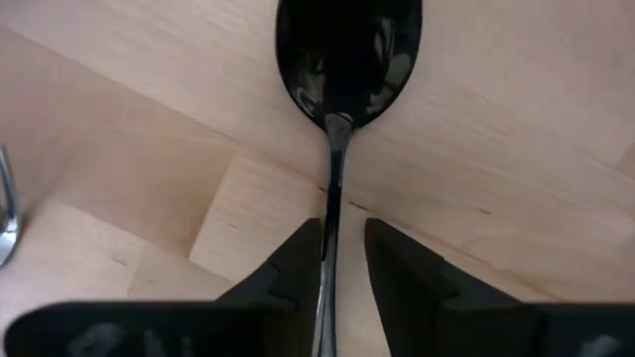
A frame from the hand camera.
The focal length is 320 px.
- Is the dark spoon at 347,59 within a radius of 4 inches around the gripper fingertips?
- yep
